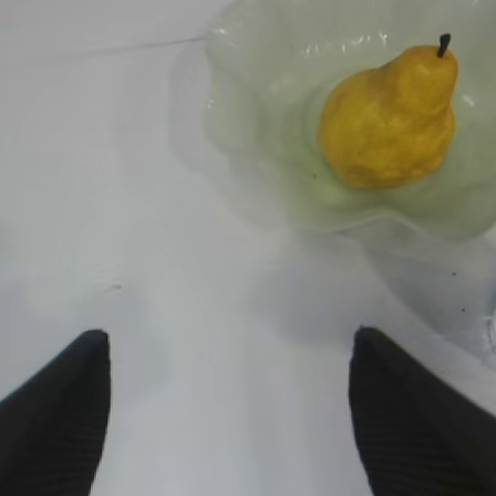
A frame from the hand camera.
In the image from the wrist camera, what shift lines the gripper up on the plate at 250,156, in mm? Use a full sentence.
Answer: In the plane at right angles to the fingers, the tool must move to align with the plate at 250,156 by 13 millimeters to the right and 9 millimeters up.
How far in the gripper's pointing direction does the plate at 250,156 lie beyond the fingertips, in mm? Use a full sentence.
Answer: In the pointing direction, the distance still to close between the jaws and the plate at 250,156 is 183 millimeters.
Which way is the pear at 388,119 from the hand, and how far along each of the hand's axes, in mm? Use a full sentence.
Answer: My fingers reach the pear at 388,119 once I move 84 millimeters to the right, 31 millimeters up and 172 millimeters forward.
